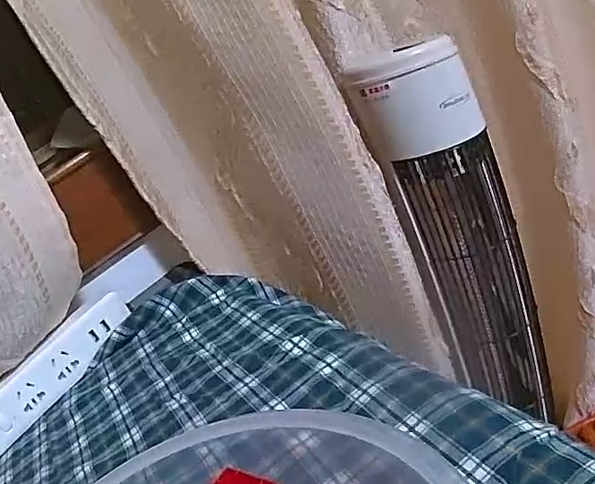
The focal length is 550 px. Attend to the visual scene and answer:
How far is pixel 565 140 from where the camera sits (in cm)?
67.2

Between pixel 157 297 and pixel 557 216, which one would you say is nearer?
pixel 157 297

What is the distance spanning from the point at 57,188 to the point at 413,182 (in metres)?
0.35

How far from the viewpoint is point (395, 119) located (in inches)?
19.78

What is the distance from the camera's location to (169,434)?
0.990ft

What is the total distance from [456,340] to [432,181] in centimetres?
19.2

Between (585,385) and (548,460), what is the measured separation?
783 mm

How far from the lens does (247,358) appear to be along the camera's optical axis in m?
0.34

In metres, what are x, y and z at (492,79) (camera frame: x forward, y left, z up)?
(0.699, -0.258, 0.236)

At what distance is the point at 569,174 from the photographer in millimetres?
690

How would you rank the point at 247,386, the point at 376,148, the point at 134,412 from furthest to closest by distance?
the point at 376,148 → the point at 134,412 → the point at 247,386

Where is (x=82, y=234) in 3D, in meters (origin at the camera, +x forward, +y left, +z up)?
(0.547, 0.220, 0.017)

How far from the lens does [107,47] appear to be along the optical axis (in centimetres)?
51.2

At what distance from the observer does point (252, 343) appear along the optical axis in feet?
1.17

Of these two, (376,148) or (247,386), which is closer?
(247,386)

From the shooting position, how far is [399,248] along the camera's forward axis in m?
0.51

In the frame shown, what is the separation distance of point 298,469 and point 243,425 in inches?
1.27

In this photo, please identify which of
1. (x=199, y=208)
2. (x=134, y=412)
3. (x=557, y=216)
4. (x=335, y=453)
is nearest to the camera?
(x=335, y=453)

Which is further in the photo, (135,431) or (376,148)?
(376,148)

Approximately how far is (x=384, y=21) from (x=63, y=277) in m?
0.50

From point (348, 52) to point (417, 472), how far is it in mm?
481

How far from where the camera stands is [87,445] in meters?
0.34

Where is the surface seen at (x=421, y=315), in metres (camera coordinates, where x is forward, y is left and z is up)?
(0.543, -0.125, -0.070)
